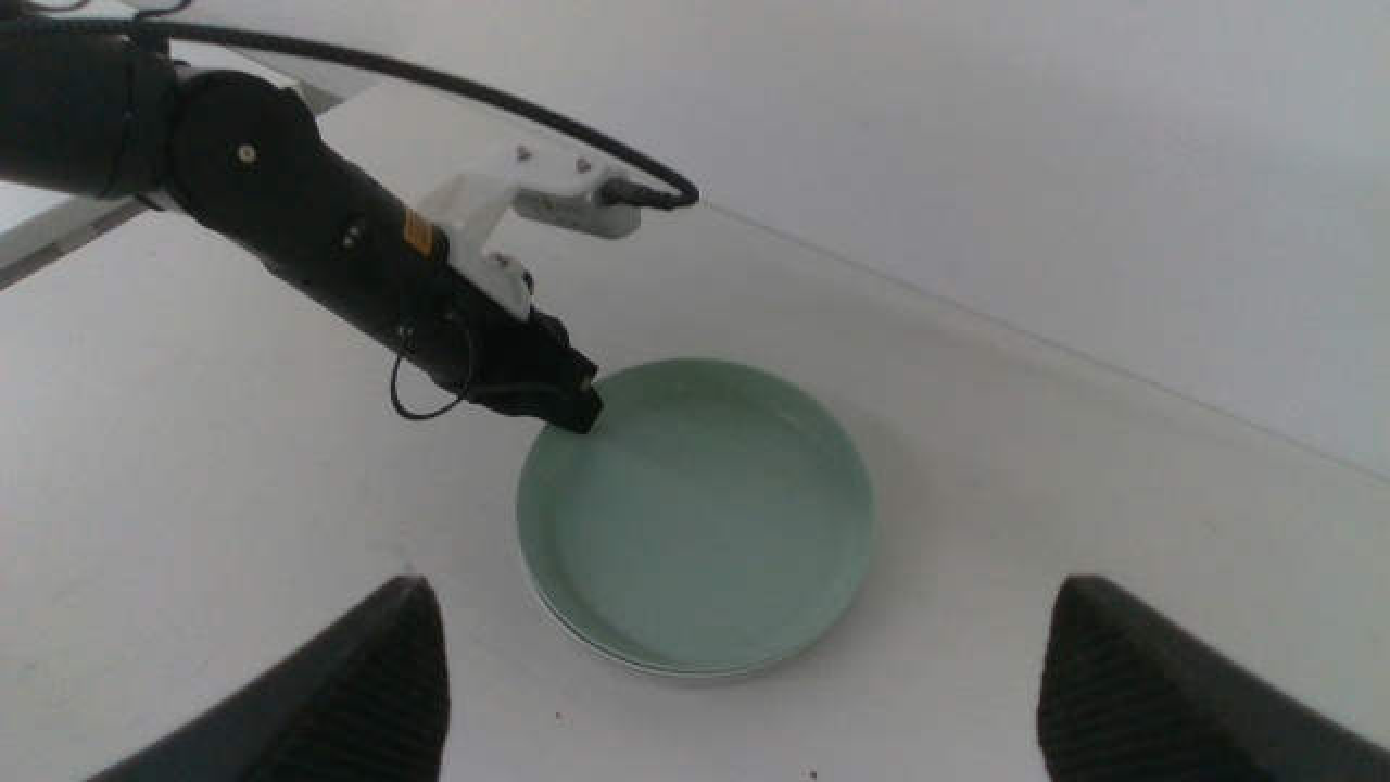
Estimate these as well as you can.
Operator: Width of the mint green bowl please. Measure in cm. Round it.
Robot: approx. 19 cm
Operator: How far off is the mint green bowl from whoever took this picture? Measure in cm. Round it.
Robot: approx. 55 cm
